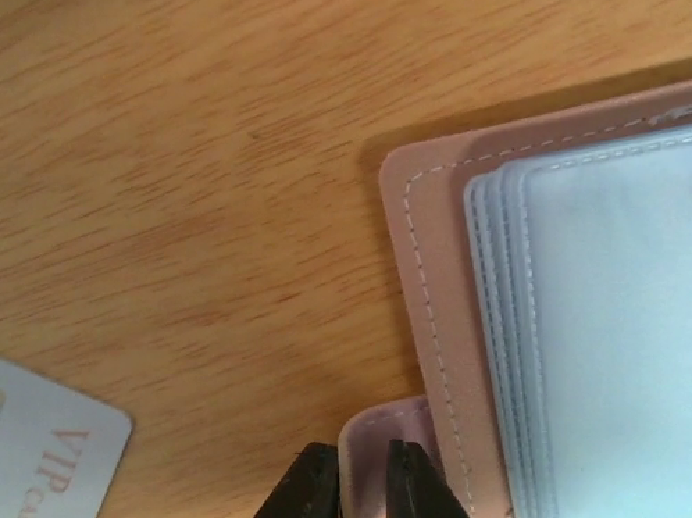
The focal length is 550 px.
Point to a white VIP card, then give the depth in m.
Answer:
[3, 493], 0.105 m

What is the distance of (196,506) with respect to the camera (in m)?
0.104

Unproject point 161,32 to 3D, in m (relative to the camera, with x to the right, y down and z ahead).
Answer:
(-0.027, -0.033, 0.080)

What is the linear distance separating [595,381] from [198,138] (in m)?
0.073

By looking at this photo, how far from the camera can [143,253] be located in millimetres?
90

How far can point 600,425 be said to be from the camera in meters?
0.087

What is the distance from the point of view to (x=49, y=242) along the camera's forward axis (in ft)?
0.296

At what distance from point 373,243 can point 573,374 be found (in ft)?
0.126

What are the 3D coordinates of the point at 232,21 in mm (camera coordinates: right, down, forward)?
(-16, -34, 79)

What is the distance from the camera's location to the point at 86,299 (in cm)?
9.3

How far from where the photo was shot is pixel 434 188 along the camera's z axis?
0.082 m

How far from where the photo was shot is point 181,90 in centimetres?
8.2

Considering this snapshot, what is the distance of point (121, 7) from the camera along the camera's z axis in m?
0.079

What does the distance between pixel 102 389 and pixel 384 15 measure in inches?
3.09

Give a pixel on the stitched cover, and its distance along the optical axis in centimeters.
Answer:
(642, 368), 8.4 centimeters

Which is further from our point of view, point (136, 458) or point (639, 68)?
point (136, 458)

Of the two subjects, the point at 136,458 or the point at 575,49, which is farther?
the point at 136,458
